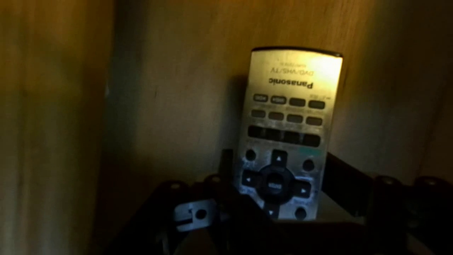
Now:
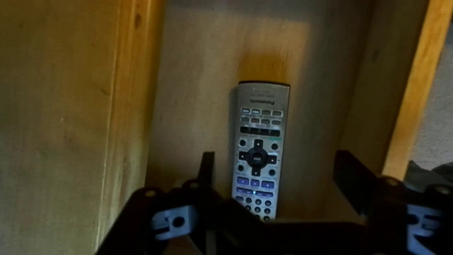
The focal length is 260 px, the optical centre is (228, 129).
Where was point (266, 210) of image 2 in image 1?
hidden
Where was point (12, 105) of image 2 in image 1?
out of view
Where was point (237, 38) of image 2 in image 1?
out of view
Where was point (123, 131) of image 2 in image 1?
[22, 65]
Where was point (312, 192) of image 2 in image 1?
hidden
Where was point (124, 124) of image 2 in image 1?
[25, 46]
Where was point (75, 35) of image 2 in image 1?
out of view
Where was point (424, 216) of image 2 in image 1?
on the gripper
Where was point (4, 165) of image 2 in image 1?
out of view
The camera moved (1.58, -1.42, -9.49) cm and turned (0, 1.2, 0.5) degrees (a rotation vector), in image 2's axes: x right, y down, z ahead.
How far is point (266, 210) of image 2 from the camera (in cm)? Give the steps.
Same point in image 1: hidden, so can't triangulate
Estimated depth ~ 26.3 cm
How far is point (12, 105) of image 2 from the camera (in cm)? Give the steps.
Same point in image 1: out of view, so can't triangulate
Estimated depth ~ 15.8 cm
